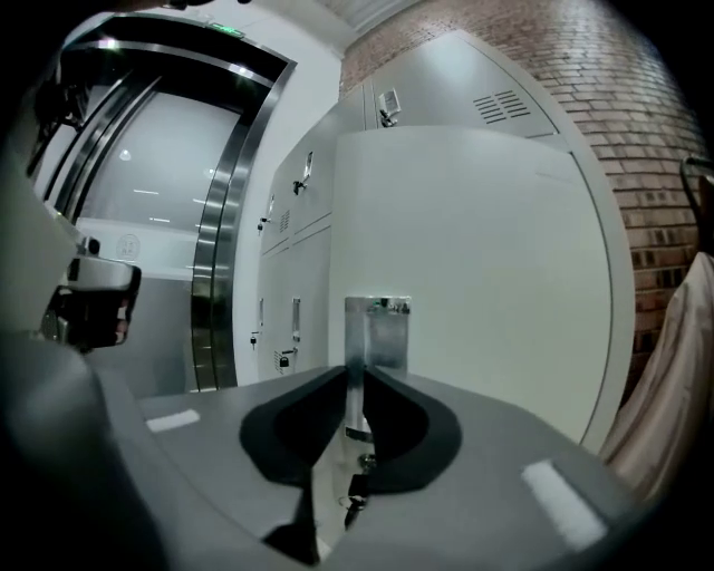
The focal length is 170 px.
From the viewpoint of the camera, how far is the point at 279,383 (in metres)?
0.07

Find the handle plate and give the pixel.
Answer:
(377, 322)

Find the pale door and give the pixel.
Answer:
(480, 245)
